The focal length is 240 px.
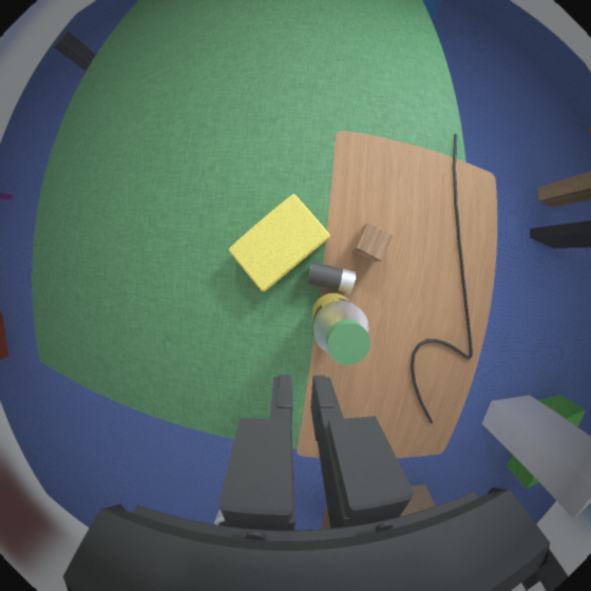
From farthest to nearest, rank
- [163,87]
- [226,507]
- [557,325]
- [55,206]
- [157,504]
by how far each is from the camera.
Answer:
[157,504] → [557,325] → [55,206] → [163,87] → [226,507]

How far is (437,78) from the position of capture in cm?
23.9

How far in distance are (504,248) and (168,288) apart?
1.43m

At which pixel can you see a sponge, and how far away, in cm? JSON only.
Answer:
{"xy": [279, 243], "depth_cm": 25.4}

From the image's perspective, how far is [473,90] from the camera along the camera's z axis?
0.82 meters

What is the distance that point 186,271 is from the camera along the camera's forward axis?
29.5cm

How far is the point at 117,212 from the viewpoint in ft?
0.96

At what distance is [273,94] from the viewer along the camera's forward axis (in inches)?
10.31

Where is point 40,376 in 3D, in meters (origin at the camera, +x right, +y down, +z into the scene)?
(-2.245, 0.711, 1.210)

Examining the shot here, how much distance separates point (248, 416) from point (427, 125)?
0.49 meters

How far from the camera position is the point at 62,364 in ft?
1.09

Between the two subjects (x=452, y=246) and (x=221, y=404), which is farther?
(x=221, y=404)

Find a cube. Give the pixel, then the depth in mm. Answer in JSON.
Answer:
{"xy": [372, 243], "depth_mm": 249}

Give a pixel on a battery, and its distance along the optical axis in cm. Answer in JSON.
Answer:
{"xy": [331, 278], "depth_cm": 26.0}

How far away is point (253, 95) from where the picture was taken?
0.26 m

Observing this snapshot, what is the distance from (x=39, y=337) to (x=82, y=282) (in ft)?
0.84

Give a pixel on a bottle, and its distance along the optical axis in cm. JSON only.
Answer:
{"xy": [344, 332], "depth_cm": 15.9}

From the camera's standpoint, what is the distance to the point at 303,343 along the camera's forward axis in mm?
297

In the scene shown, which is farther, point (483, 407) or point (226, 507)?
point (483, 407)

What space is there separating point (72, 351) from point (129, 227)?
287mm

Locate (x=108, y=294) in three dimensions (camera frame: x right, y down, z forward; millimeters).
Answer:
(-296, -1, 307)
